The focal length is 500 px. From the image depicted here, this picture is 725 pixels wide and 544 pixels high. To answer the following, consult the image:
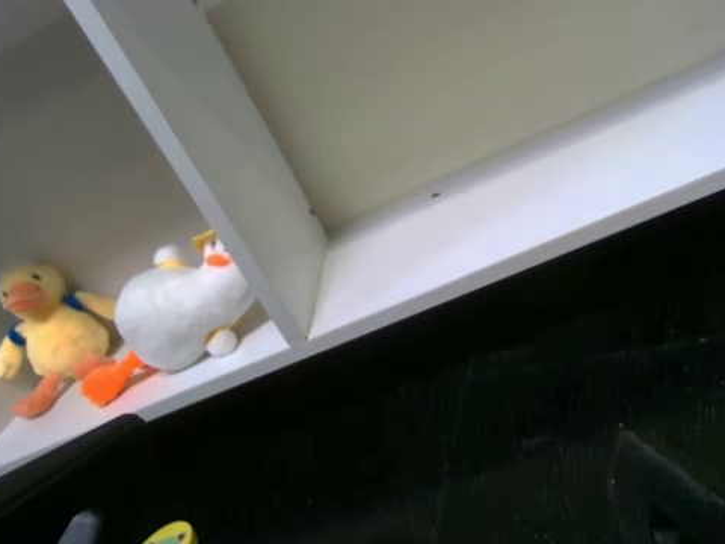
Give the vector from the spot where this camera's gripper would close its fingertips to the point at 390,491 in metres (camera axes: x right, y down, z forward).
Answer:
(0.013, 0.110, 0.216)

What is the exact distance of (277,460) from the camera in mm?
390

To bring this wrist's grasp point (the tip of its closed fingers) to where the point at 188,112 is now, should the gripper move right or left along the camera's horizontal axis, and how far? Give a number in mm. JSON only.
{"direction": "left", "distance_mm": 113}

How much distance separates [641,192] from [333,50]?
0.290 m

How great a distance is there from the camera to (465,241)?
35.5 cm

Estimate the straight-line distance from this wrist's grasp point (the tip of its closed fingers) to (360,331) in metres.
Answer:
0.234

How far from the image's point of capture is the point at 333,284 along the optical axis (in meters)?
0.400

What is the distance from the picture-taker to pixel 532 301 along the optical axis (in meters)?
0.397

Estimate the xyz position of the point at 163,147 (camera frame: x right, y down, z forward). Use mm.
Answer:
(-112, -71, 286)

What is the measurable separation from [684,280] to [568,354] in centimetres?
9.9

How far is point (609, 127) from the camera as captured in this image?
1.359 feet

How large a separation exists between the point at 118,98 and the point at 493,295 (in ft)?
1.193

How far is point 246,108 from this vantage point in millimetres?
436

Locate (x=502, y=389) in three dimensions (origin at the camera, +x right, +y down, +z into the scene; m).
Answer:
(0.098, 0.082, 0.340)

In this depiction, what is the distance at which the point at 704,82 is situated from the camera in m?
0.402

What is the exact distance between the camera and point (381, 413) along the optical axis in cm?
37.8

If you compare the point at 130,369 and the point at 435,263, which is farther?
the point at 130,369

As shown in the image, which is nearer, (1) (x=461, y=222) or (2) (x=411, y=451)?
(2) (x=411, y=451)

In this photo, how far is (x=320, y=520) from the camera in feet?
1.055

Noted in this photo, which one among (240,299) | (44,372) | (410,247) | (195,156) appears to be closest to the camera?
(195,156)

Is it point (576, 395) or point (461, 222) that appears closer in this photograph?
point (576, 395)

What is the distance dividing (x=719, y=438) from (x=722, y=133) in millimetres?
199

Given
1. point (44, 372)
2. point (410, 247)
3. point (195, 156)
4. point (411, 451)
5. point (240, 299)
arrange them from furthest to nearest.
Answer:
1. point (44, 372)
2. point (410, 247)
3. point (240, 299)
4. point (411, 451)
5. point (195, 156)

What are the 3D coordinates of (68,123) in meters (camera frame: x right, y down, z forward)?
(-0.255, -0.130, 0.442)

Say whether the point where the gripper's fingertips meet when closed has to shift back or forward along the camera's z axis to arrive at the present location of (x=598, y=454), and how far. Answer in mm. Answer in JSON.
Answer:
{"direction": "forward", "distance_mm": 169}

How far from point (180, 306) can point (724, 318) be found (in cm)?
36.4

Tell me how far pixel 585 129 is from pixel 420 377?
26.7 cm
